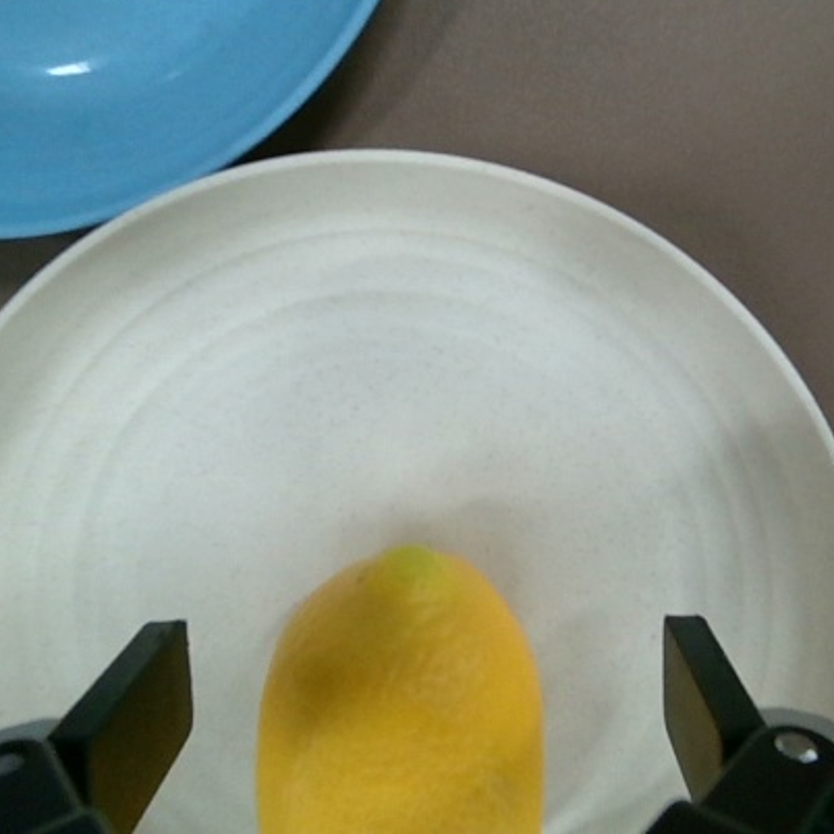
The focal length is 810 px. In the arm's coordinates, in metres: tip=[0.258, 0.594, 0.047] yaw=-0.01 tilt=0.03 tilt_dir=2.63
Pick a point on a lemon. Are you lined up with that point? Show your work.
Lemon: pixel (403, 710)
Where the gripper would land: (427, 631)
Offset right in the picture ≈ -0.004 m
Offset up in the picture ≈ -0.011 m
Picture right, in the arm's axes = (cos(yaw), sin(yaw)) = (cos(-0.01), sin(-0.01)) = (1.000, -0.010)
Picture up, in the arm's axes = (-sin(yaw), cos(yaw)) = (0.010, 1.000)
Move = offset right · picture right + offset up · picture up = -0.004 · (1.000, -0.010) + (-0.011) · (0.010, 1.000) = (-0.004, -0.011) m
New position = tip + move = (0.258, 0.594) + (-0.004, -0.011) = (0.254, 0.583) m
Distance to move = √((-0.004)² + (-0.011)²) = 0.012 m
Lined up (within 0.02 m)? 0.012 < 0.02, so yes
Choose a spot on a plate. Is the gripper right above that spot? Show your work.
Plate: pixel (324, 357)
Where the gripper would land: (427, 631)
Offset right in the picture ≈ -0.028 m
Offset up in the picture ≈ 0.052 m
Picture right, in the arm's axes = (cos(yaw), sin(yaw)) = (cos(-0.01), sin(-0.01)) = (1.000, -0.010)
Picture up, in the arm's axes = (-sin(yaw), cos(yaw)) = (0.010, 1.000)
Move = offset right · picture right + offset up · picture up = -0.028 · (1.000, -0.010) + 0.052 · (0.010, 1.000) = (-0.027, 0.052) m
New position = tip + move = (0.258, 0.594) + (-0.027, 0.052) = (0.231, 0.646) m
Distance to move = √((-0.027)² + 0.052²) = 0.059 m
Lined up (within 0.02 m)? 0.059 ≥ 0.02, so no
